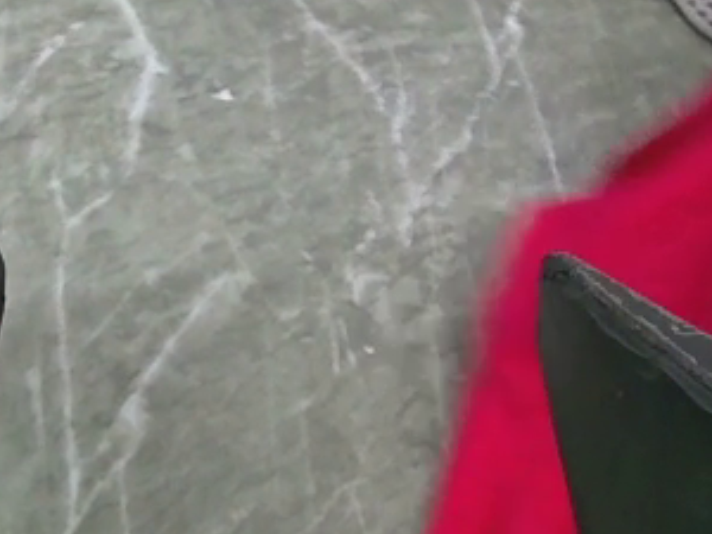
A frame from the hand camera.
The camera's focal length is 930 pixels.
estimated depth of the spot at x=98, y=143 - 453 mm
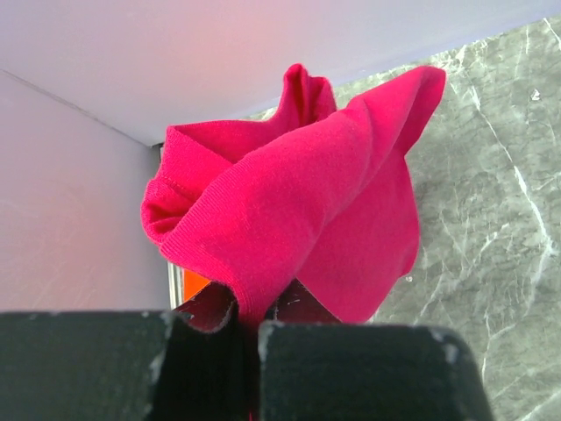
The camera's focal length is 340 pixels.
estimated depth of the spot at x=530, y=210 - 370 mm
